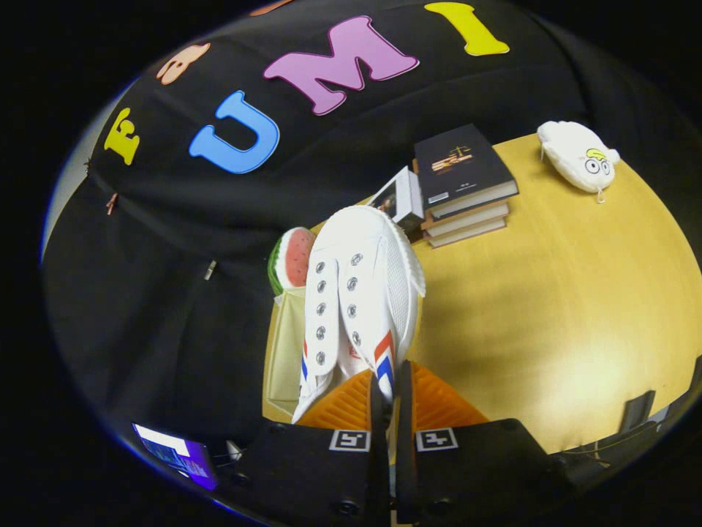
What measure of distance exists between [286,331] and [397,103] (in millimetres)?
727

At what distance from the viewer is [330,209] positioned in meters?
0.903

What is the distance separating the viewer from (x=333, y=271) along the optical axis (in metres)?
0.166

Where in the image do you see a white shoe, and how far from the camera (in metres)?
(358,293), 0.148 metres

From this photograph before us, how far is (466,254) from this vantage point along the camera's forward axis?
426 millimetres

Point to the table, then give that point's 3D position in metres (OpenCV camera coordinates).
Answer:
[564,307], at (0.316, 0.075, 0.249)

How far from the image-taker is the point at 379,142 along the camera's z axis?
0.659 metres

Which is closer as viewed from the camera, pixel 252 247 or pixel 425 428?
pixel 425 428

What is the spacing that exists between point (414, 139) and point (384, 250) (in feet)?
2.197

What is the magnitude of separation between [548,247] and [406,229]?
0.896ft

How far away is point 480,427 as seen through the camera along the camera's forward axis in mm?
55

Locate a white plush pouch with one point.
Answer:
(578, 156)

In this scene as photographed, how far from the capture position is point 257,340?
1111 millimetres

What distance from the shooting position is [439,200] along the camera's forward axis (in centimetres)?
37.5

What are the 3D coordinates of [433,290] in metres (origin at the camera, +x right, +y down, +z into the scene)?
(0.158, 0.061, 0.441)

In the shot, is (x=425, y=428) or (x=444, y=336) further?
(x=444, y=336)

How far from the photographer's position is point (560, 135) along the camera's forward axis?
0.841 ft

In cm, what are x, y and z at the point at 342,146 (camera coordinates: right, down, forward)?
(-4.3, -42.5, 67.9)

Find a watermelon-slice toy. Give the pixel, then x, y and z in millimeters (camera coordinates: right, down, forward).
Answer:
(291, 258), at (-179, -20, 701)

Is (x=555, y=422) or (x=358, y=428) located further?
(x=555, y=422)

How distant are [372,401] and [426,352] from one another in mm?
335
